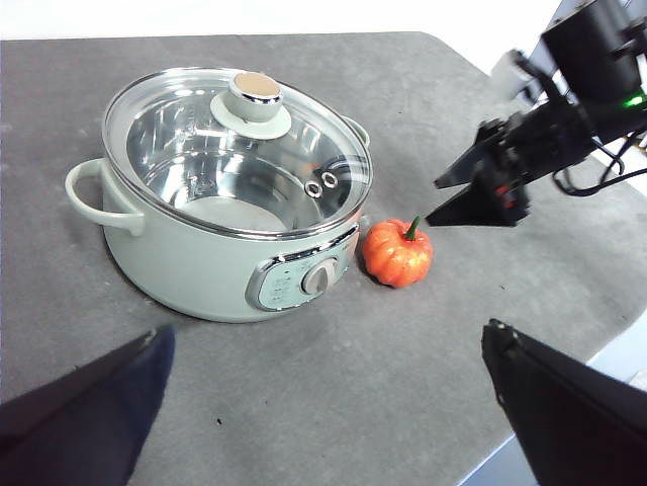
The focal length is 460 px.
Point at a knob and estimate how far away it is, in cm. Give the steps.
Location: (319, 277)
Edge pixels: (303, 289), (336, 267)
Span in the image = sqrt((336 - 303)**2 + (289 - 267)**2) = 40 px
Physical span ~ 3.5 cm
Distance from the camera = focal length * physical span / span in the image = 460 * 3.5 / 40 = 40.2 cm
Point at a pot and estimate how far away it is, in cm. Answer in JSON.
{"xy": [235, 179], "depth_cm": 53.0}
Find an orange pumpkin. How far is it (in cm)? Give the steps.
Location: (396, 250)
Edge pixels: (388, 219), (407, 285)
Span in the image = sqrt((407 - 388)**2 + (285 - 219)**2) = 69 px
Physical span ~ 8.0 cm
Distance from the camera = focal length * physical span / span in the image = 460 * 8.0 / 69 = 53.3 cm
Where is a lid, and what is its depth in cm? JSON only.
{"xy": [235, 152], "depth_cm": 50.0}
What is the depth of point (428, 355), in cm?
48.8
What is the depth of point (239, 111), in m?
0.39
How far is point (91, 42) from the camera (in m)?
0.72
